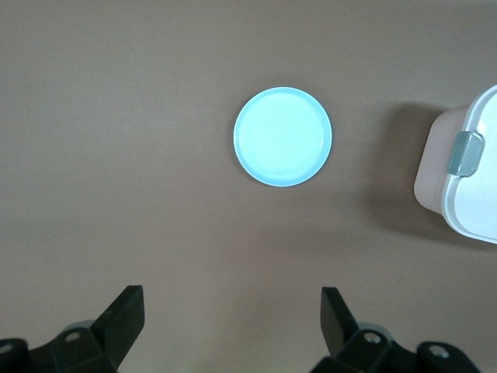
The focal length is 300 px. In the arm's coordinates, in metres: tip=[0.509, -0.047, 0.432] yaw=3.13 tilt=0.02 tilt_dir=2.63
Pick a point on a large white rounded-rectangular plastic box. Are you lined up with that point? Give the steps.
Large white rounded-rectangular plastic box: pixel (456, 179)
Spot straight below the gripper: (243, 200)
Offset right in the picture ≈ 0.323 m
Offset up in the picture ≈ 0.045 m
Picture right, in the arm's axes = (cos(yaw), sin(yaw)) = (cos(3.13), sin(3.13)) = (-1.000, 0.012)
Picture up, in the arm's axes = (-sin(yaw), cos(yaw)) = (-0.012, -1.000)
Move = offset right × picture right + offset up × picture up = 0.323 × (-1.000, 0.012) + 0.045 × (-0.012, -1.000) = (-0.324, -0.041) m
New position = tip + move = (0.509, -0.047) + (-0.324, -0.041) = (0.185, -0.088) m
Length of the move = √((-0.324)² + (-0.041)²) = 0.327 m
Lined up (within 0.02 m)? 0.327 ≥ 0.02, so no
